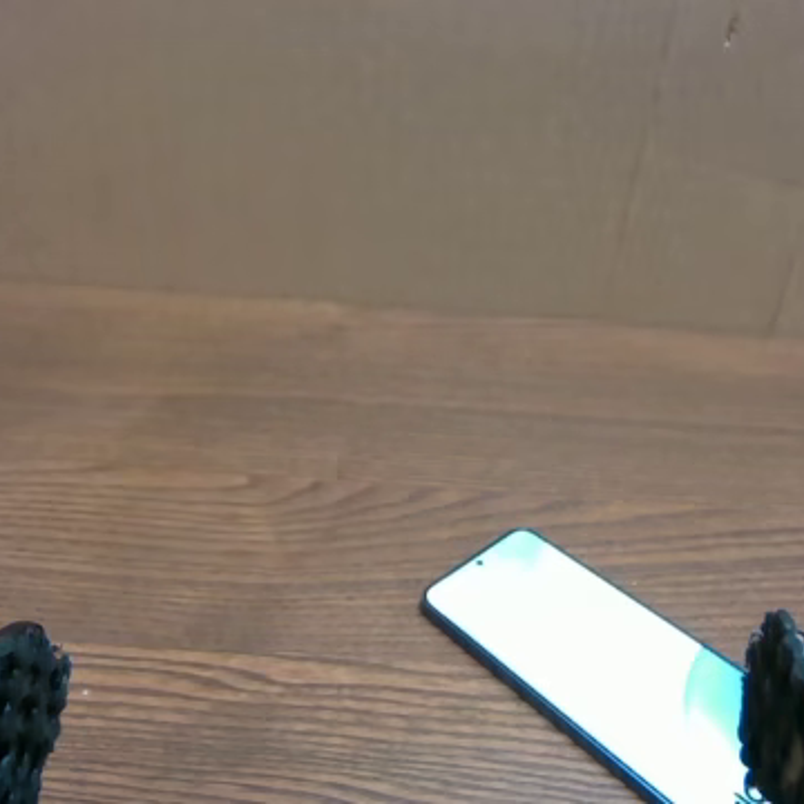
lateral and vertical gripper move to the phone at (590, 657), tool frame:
7.5 centimeters right, 15.4 centimeters down
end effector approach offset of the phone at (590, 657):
15.2 centimeters
